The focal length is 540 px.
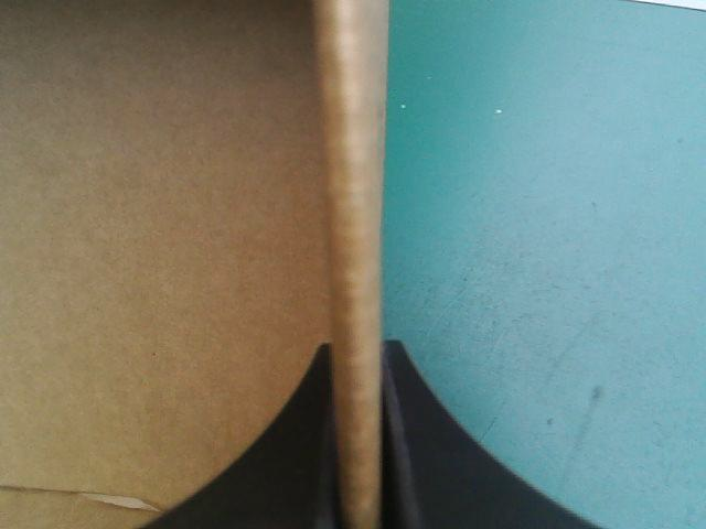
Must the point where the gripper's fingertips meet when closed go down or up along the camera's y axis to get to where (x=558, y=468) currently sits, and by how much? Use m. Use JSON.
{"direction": "down", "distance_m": 0.121}

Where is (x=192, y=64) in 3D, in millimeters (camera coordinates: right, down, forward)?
(-44, -49, 153)

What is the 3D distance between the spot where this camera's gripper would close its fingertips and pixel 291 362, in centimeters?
4.9

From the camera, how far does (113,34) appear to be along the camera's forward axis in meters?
0.153

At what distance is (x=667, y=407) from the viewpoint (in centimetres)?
36.6

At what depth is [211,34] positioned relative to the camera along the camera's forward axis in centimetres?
15.1

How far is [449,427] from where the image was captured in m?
0.084

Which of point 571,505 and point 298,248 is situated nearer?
point 298,248

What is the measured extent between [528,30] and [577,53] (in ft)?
0.174

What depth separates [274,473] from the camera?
72 millimetres

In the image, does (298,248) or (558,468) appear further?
(558,468)

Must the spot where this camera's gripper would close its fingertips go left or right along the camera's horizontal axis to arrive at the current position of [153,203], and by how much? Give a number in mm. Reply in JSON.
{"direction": "left", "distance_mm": 60}

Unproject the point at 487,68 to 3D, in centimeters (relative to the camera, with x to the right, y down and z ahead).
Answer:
(12.7, -16.1, 51.7)

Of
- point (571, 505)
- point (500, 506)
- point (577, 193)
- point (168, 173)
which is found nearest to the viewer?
point (500, 506)

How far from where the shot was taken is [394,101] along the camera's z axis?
0.525 metres

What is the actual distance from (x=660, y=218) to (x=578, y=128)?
10.2 centimetres

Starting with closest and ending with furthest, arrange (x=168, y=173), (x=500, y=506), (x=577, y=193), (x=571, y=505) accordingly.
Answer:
(x=500, y=506) < (x=168, y=173) < (x=571, y=505) < (x=577, y=193)

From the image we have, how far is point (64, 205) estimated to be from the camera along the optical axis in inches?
6.42

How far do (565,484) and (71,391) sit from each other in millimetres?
317

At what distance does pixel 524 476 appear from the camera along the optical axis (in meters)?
0.369

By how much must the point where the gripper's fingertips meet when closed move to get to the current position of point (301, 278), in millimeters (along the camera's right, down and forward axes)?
(-16, -20, 39)

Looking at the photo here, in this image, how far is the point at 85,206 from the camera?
163 millimetres

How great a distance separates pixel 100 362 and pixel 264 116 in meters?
0.092

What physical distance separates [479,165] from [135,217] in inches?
14.29

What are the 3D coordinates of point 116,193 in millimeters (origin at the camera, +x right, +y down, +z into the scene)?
(-69, -13, 161)

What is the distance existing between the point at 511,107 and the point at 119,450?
428mm
